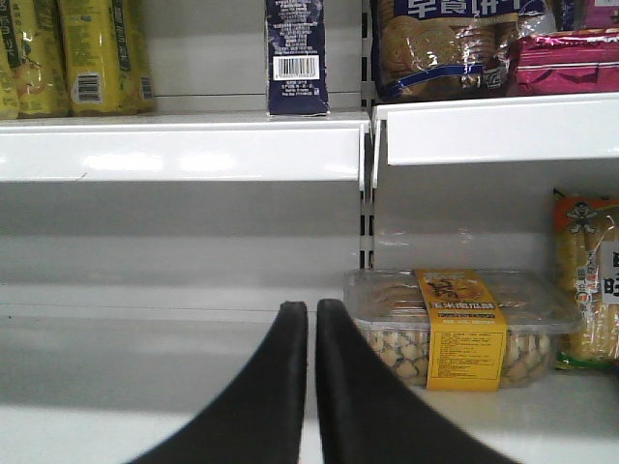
To slide the white barcode label at pixel column 288, row 68 away from the yellow label at pixel column 467, row 319, which way should I push it, left or right, from the camera's view? left
Suppose a gust pushed the white barcode label at pixel column 288, row 68 leftward in the camera's view. Would that bring it nearer to the yellow label at pixel column 467, row 319 side to side? no
Someone says the yellow label at pixel column 467, row 319 is nearer to the camera than the white barcode label at pixel column 288, row 68. Are they right? no
Should the photographer's focus distance for the yellow label at pixel column 467, row 319 be set farther or nearer compared with that for the white barcode label at pixel column 288, row 68? farther
